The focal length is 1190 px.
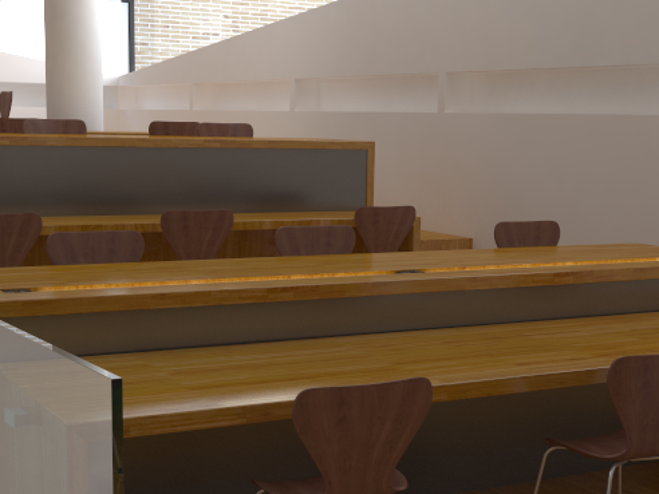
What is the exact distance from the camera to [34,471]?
2917 mm

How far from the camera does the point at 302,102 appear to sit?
9.84 metres

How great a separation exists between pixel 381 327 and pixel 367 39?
16.5ft

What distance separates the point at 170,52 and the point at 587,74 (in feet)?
21.2

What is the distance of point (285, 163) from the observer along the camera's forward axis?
696 cm

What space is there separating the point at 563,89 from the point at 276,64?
3.49m

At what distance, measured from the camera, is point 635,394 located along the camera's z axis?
3279 millimetres

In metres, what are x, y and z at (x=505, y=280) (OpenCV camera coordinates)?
(0.64, 0.12, 4.27)

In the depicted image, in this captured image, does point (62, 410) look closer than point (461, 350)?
Yes

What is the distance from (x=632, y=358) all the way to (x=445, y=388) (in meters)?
0.53

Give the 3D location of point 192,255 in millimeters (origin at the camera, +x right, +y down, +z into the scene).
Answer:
(-688, 43, 6004)

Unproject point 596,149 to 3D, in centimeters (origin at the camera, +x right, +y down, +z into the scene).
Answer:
(148, -54, 658)

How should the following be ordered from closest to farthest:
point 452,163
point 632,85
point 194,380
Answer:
point 194,380, point 632,85, point 452,163

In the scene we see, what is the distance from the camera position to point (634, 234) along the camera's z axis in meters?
6.32

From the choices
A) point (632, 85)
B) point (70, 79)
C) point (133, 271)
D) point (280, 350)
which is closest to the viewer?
point (280, 350)

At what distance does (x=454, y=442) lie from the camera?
4.18 metres

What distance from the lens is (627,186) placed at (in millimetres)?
6365

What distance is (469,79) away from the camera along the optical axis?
26.1 feet

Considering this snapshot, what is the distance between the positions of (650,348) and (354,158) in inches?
140

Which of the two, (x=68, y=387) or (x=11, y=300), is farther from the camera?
(x=11, y=300)

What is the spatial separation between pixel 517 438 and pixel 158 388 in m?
1.68

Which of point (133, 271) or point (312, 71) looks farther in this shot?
point (312, 71)

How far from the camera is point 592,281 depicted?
4.46m
